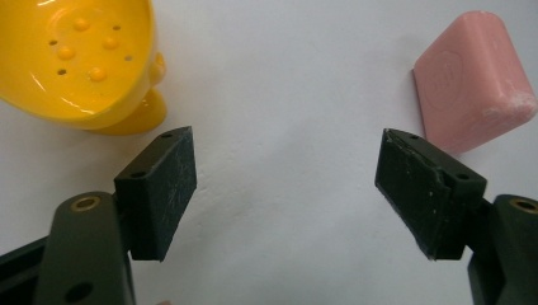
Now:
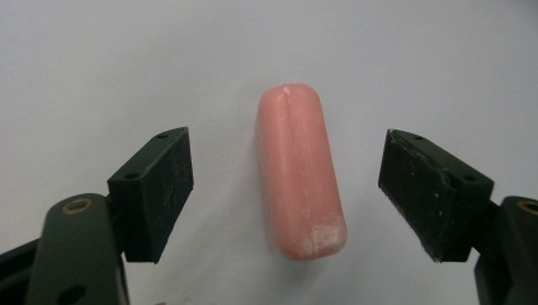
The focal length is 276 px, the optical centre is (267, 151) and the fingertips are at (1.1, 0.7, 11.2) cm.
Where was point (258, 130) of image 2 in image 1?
[434, 52]
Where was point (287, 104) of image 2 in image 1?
[483, 19]
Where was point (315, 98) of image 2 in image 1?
[501, 23]
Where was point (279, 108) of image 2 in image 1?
[477, 21]
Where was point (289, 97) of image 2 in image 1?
[484, 16]
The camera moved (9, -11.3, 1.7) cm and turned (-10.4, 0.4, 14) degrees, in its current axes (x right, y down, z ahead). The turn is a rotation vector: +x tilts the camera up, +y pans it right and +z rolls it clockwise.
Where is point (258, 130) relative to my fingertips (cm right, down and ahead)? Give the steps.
In image 1: (434, 52)
Lens distortion: small
Corrected for the turn = (434, 52) rotated by (10.4, -0.4, -14) degrees = (410, -51)
Disparity in y = -51 - 130 = -181 px
Pixels from centre = -51 - 151 = -202 px
Depth = (focal length * move down - pixels from centre * move ahead) / disparity = (276 * (-11.3) - (-202) * 1.7) / (-181) = (-3118.8 - (-343.4)) / (-181) = -2775.4 / (-181) = 15.3 cm
Right of the camera = (x - centre x) * depth / focal length = (258 - 267) * 15.3 / 276 = -0.5 cm
Down from the camera = (y - centre y) * depth / focal length = (130 - 151) * 15.3 / 276 = -1.2 cm
Offset = (right, down, depth) - fingertips = (-0.5, -1.2, 15.3) - (1.1, 0.7, 11.2) = (-1.6, -1.9, 4.1) cm
Would closing now pinch that exact spot? no
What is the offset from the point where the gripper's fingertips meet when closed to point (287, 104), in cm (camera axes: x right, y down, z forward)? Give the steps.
In image 1: (483, 19)
Lens distortion: small
Corrected for the turn = (483, 19) rotated by (10.4, -0.4, -14) degrees = (459, -105)
Disparity in y = -105 - 104 = -209 px
Pixels from centre = -105 - 151 = -256 px
Depth = (focal length * move down - pixels from centre * move ahead) / disparity = (276 * (-11.3) - (-256) * 1.7) / (-209) = (-3118.8 - (-435.2)) / (-209) = -2683.6 / (-209) = 12.8 cm
Right of the camera = (x - centre x) * depth / focal length = (287 - 267) * 12.8 / 276 = 0.9 cm
Down from the camera = (y - centre y) * depth / focal length = (104 - 151) * 12.8 / 276 = -2.2 cm
Offset = (right, down, depth) - fingertips = (0.9, -2.2, 12.8) - (1.1, 0.7, 11.2) = (-0.2, -2.9, 1.6) cm
Would closing now pinch that exact spot? no
